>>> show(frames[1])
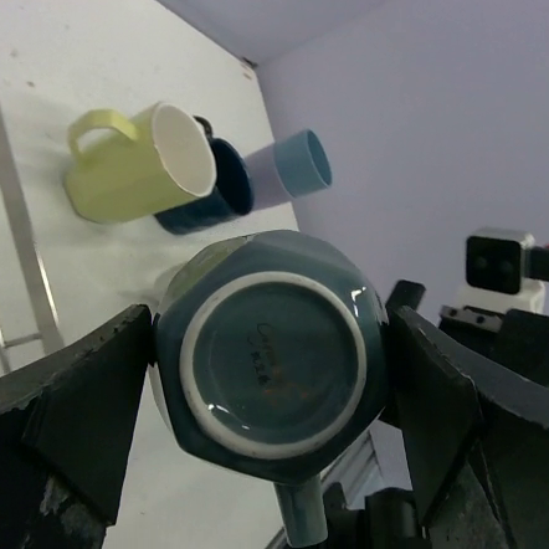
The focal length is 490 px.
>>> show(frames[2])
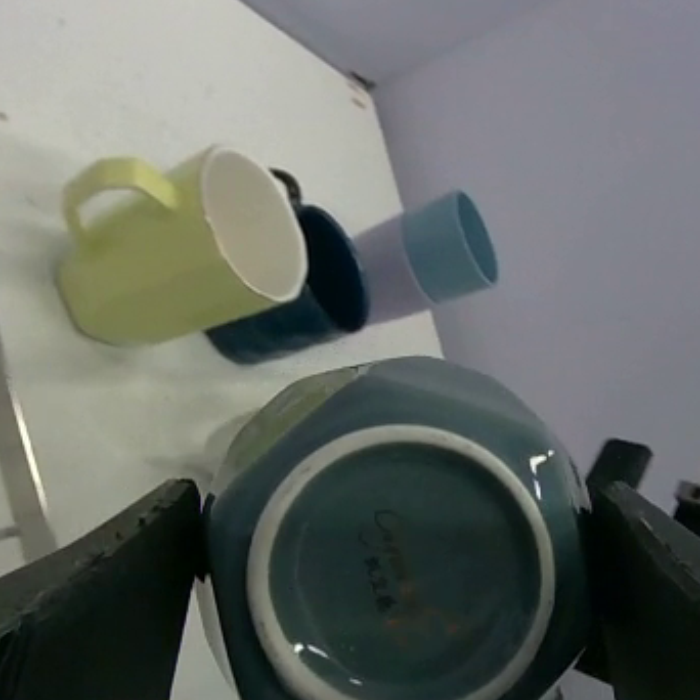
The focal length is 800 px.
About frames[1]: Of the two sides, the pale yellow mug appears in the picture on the left.
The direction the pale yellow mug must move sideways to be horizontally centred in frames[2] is right.
